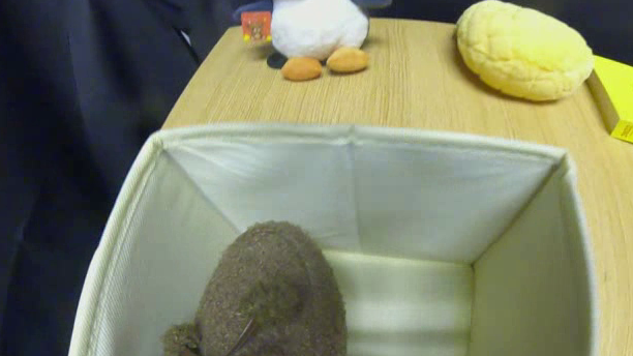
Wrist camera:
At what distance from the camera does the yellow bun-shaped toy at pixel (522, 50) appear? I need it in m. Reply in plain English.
The yellow bun-shaped toy at pixel (522, 50) is at a depth of 0.298m.
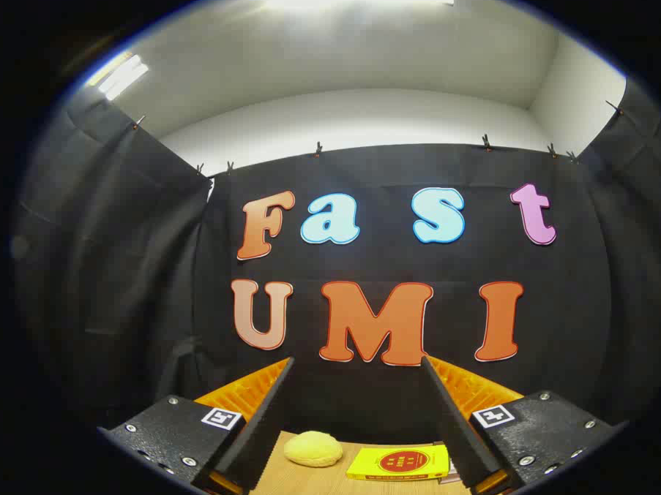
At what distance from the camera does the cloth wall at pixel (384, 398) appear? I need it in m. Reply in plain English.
The cloth wall at pixel (384, 398) is at a depth of 0.630m.
